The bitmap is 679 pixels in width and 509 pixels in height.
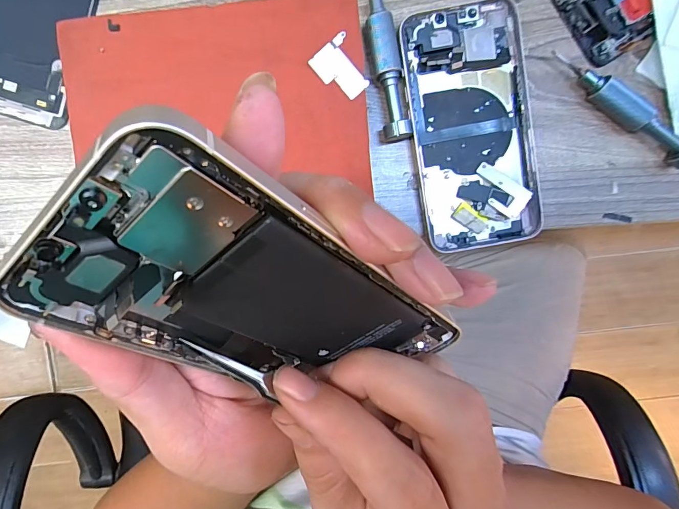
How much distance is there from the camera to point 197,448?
137mm

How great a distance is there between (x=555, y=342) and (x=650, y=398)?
0.988m

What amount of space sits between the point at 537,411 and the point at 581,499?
182mm

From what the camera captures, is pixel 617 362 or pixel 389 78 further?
pixel 617 362

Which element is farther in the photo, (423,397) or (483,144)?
(483,144)

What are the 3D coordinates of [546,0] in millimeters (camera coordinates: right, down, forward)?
(126, -157, 269)

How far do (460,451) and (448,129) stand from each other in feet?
0.640

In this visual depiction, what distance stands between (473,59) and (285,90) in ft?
0.397

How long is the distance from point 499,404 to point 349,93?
0.366 m

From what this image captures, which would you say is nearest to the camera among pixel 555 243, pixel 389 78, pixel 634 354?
pixel 389 78

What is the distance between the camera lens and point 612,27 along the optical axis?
0.868 ft

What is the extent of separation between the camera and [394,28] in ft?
0.821

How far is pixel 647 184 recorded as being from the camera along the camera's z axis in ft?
0.937

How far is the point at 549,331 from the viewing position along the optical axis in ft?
1.552

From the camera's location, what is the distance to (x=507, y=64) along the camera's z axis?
0.867 ft

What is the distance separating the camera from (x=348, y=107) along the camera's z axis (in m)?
0.220

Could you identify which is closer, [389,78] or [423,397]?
[423,397]

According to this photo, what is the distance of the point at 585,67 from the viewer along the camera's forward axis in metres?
0.271

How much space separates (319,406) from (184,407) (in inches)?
1.89

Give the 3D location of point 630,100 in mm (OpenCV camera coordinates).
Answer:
(169, -91, 263)

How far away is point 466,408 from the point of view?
0.129m

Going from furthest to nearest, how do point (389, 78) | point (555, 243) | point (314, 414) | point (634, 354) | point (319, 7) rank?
point (634, 354), point (555, 243), point (389, 78), point (319, 7), point (314, 414)

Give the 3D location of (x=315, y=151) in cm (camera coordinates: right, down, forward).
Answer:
(-1.4, -5.5, 21.8)
